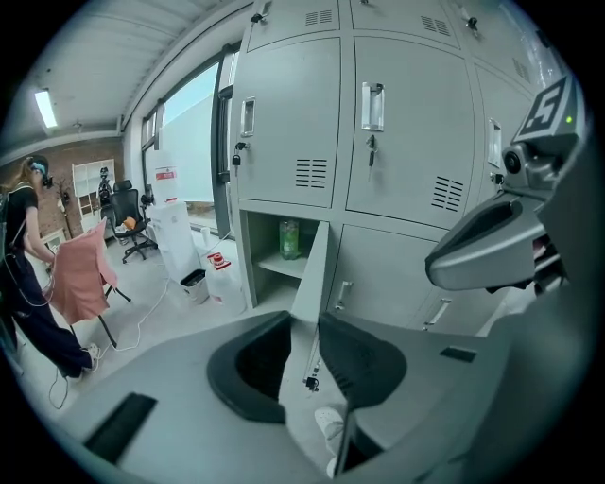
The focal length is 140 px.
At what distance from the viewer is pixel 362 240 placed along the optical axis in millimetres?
297

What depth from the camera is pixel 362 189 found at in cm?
26.2

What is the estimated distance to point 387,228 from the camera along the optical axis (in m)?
0.270

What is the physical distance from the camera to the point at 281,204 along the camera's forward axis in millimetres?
336

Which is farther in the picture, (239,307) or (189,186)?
(189,186)

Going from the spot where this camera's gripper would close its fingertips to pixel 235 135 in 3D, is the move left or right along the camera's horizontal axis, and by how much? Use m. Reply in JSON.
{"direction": "left", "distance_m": 0.179}

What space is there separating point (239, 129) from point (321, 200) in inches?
11.23

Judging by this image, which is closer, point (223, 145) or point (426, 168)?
point (426, 168)

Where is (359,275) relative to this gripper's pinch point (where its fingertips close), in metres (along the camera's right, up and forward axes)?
(0.136, -0.035, 0.219)

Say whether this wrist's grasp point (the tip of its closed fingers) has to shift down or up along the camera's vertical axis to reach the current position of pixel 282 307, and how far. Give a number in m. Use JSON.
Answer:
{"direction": "down", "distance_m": 0.239}

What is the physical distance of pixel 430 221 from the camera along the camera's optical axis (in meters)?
0.231

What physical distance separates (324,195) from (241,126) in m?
0.281

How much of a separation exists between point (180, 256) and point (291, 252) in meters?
1.288

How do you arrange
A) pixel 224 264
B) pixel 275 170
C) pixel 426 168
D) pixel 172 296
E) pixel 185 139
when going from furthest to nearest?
pixel 185 139 → pixel 172 296 → pixel 224 264 → pixel 275 170 → pixel 426 168

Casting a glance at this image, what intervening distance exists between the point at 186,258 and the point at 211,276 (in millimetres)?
620

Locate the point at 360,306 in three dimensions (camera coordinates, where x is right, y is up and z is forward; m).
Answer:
(0.168, -0.189, 0.362)

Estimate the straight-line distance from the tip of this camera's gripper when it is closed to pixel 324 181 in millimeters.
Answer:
248

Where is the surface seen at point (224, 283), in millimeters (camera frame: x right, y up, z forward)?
(-517, -295, 878)

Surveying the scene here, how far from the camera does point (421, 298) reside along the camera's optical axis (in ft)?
0.946

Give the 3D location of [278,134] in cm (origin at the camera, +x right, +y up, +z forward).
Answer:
(-5.0, 23.6, 27.6)

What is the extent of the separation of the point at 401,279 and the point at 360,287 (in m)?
0.102

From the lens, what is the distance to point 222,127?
1.031 meters

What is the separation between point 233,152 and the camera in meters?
0.327

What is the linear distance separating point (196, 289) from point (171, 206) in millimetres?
754

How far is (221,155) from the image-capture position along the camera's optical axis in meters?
1.141

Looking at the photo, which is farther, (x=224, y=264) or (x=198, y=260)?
(x=198, y=260)

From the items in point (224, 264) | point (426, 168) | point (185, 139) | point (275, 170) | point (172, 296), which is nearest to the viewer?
point (426, 168)
